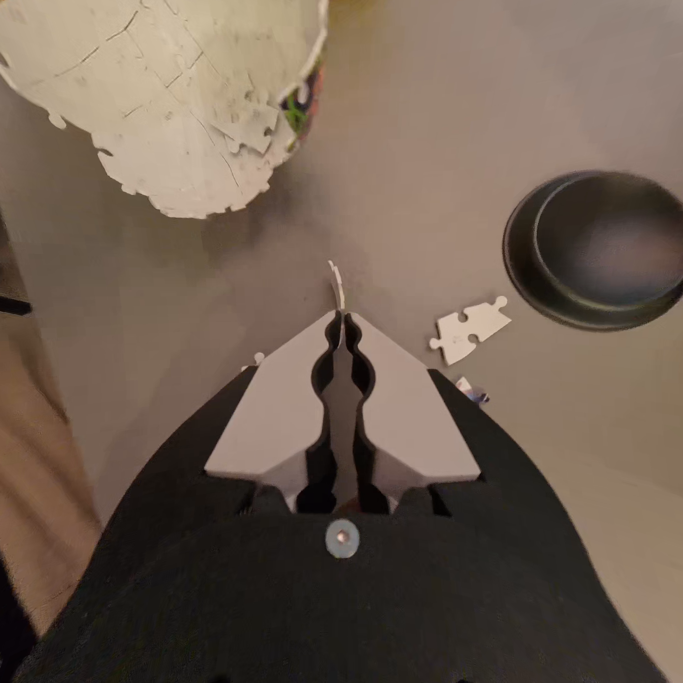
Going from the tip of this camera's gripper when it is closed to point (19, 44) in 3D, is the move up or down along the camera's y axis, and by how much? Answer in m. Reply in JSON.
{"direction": "up", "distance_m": 0.108}

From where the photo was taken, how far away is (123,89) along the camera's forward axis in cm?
14.9

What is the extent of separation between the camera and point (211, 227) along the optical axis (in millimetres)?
187

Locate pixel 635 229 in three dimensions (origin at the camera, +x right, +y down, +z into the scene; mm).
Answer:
(146, -56, 142)

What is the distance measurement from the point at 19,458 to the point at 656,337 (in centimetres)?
38.3

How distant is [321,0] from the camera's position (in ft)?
0.34

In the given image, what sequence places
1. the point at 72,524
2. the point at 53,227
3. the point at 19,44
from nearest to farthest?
1. the point at 19,44
2. the point at 72,524
3. the point at 53,227

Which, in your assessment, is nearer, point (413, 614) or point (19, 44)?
point (413, 614)

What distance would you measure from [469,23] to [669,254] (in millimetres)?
186

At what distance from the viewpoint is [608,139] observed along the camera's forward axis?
16.3 cm

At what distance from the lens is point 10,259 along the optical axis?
40.72 inches

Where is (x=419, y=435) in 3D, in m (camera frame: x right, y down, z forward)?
(0.020, 0.024, 0.073)

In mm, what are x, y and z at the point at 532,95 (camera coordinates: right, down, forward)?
(115, -149, 173)

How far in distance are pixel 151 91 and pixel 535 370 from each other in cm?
25.5

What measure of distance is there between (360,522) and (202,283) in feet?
0.57

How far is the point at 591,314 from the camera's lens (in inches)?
5.66

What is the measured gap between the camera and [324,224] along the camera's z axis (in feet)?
0.58

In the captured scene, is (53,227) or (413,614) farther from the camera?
(53,227)

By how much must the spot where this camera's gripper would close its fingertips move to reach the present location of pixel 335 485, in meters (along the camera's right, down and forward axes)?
(-0.004, 0.092, 0.002)

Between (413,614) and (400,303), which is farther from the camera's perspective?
(400,303)

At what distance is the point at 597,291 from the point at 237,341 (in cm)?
19.3

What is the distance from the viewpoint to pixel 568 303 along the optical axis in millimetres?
145

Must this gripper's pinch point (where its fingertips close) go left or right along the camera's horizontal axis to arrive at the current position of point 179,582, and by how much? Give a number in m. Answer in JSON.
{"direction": "left", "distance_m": 0.026}

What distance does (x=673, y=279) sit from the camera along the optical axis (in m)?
0.14

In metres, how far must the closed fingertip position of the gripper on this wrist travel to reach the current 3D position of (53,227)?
0.22

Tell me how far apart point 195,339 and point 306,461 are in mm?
138

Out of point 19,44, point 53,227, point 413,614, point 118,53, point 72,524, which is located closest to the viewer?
point 413,614
